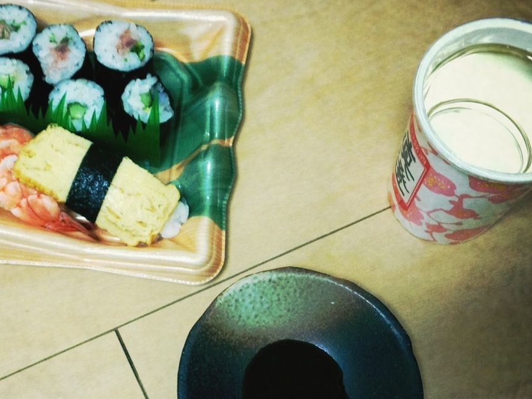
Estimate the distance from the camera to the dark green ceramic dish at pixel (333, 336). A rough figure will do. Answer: About 36 centimetres.
